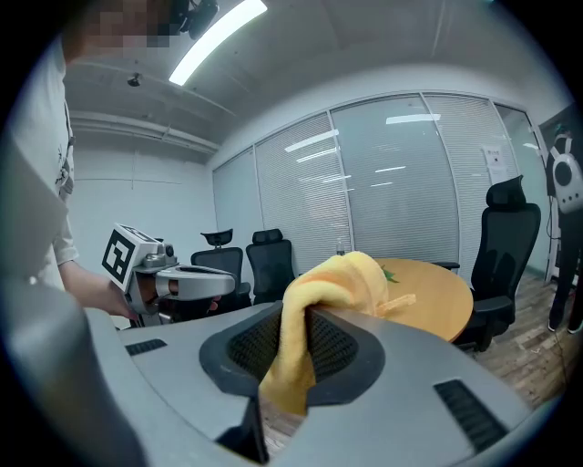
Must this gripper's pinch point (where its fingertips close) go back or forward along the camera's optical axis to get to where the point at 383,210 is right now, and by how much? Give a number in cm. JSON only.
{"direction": "forward", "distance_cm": 105.0}

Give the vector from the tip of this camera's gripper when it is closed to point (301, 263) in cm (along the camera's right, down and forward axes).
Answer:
(9.4, 30.3, 150.3)

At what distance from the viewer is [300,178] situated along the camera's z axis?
152.2 cm

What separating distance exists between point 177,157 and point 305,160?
2.464m

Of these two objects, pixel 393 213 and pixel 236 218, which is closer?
pixel 393 213

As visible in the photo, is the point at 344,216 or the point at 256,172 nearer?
the point at 344,216

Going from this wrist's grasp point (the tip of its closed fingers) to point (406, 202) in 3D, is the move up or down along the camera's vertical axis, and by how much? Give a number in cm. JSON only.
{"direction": "up", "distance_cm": 32.9}

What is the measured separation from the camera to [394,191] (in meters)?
1.088

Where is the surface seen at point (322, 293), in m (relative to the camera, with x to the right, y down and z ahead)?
(0.021, 0.043, 0.094)

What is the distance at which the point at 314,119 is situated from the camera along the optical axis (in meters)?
1.359

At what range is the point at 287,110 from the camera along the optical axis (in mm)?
1504

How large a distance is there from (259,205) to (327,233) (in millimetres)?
997

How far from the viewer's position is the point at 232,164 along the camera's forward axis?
6.729 feet

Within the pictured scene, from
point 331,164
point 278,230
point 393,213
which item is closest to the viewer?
point 393,213

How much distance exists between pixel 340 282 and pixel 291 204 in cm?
155.3

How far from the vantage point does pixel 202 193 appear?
2.264 m

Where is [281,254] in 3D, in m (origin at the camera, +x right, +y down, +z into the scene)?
(-0.146, 0.251, 1.565)

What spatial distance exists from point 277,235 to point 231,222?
981 mm

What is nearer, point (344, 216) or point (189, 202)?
point (344, 216)

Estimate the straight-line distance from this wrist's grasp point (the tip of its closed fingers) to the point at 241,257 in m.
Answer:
1.306

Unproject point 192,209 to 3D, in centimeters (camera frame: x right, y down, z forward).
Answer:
(-178.4, -41.9, 210.5)

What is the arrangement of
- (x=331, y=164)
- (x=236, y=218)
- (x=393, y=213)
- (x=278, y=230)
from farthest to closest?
(x=236, y=218), (x=278, y=230), (x=331, y=164), (x=393, y=213)

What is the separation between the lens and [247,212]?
1.949m

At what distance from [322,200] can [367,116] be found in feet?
3.459

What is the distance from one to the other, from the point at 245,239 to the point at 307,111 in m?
1.938

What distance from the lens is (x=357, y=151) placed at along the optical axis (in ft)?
3.950

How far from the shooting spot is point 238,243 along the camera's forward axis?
2102mm
